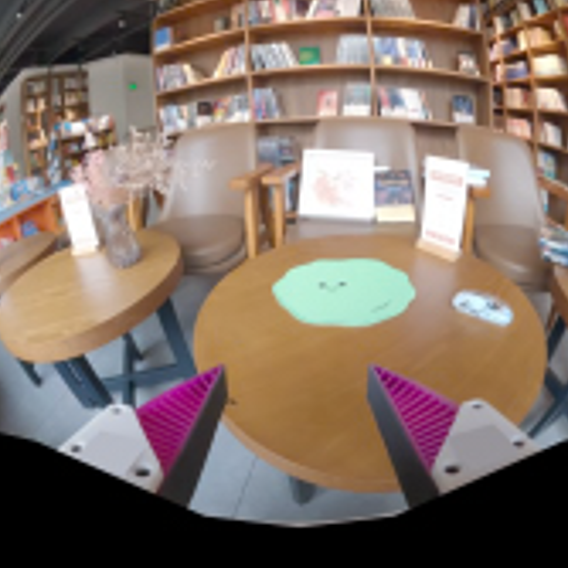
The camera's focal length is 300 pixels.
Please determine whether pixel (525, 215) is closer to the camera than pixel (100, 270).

no

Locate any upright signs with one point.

(341, 185)

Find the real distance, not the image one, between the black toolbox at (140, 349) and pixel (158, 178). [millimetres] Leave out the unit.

not in this picture

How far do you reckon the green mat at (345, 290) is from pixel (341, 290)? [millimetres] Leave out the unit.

6

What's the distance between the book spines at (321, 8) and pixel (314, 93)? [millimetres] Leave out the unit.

735

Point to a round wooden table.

(260, 382)

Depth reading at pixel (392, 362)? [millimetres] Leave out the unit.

367

